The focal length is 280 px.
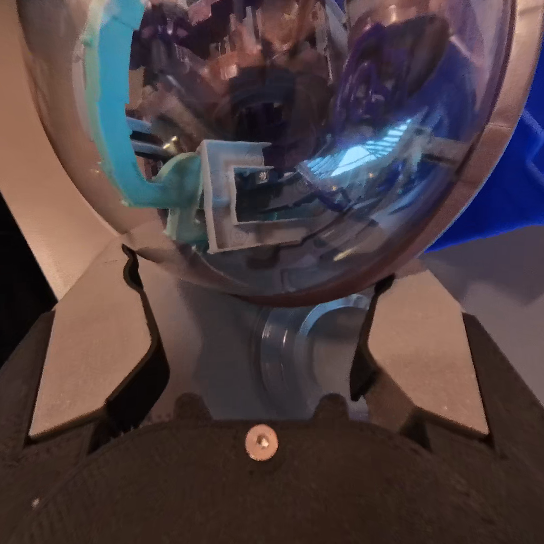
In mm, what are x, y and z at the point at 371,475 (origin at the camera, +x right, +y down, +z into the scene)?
(16, 33, 49)

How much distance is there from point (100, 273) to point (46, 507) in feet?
0.223

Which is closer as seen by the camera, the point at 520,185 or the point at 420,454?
the point at 420,454

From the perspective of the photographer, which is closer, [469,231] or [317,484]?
[317,484]

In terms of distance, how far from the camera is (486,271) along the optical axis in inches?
8.34

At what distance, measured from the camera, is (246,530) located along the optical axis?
0.043 m

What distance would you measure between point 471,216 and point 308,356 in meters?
0.120

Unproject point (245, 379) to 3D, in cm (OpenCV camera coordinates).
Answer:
(-1.6, 6.2, 16.7)

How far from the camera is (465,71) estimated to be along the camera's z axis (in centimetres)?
6.4

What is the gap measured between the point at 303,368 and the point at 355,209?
0.121 meters

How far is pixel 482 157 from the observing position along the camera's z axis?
0.224ft

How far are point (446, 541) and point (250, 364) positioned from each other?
0.433ft

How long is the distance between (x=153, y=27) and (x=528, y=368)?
274 mm

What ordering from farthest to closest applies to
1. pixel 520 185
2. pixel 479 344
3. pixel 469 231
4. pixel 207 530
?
pixel 469 231, pixel 520 185, pixel 479 344, pixel 207 530

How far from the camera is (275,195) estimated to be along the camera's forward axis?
0.077 meters

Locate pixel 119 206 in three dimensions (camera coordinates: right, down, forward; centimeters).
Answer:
(-5.5, -2.4, 9.5)

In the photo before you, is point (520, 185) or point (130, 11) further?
point (520, 185)

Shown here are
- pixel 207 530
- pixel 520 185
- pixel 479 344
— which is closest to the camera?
pixel 207 530

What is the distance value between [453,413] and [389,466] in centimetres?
2.2

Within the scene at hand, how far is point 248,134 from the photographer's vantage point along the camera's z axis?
73 millimetres

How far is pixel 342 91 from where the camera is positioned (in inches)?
2.72

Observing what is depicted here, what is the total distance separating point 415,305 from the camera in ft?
0.289

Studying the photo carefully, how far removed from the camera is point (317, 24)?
0.065 meters
